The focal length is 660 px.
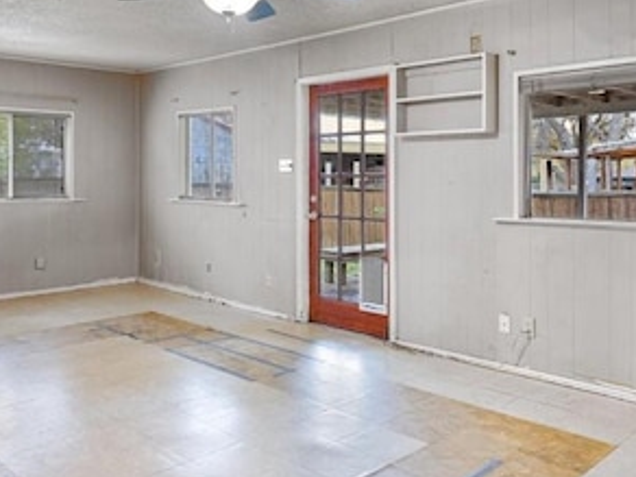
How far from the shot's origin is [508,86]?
446cm

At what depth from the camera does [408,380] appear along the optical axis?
438 centimetres

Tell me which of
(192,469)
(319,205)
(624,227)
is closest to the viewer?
(192,469)

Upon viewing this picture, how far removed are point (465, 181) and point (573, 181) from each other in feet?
2.43

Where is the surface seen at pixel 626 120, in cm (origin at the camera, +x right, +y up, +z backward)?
(187, 73, -413)

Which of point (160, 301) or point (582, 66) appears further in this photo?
point (160, 301)

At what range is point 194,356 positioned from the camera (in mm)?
4815

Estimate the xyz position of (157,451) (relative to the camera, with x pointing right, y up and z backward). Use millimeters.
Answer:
(-769, -1004, -3196)

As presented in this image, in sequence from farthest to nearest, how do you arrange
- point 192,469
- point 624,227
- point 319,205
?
point 319,205 → point 624,227 → point 192,469

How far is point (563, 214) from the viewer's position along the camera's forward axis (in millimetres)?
4375

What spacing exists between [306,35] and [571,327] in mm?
3166

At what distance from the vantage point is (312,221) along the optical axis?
5895 millimetres

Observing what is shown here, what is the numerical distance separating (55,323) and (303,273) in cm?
221

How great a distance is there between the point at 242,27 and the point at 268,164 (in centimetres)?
137

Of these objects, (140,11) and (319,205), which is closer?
(140,11)

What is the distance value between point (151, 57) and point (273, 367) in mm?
3675

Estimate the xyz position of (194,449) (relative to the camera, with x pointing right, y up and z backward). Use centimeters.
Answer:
(-60, -100, -323)

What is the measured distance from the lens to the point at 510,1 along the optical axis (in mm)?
4381

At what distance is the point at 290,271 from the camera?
6085mm

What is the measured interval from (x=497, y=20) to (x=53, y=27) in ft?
11.3

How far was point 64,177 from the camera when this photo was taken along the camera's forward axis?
23.8 feet

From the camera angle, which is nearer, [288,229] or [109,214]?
[288,229]

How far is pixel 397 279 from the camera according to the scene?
17.2ft
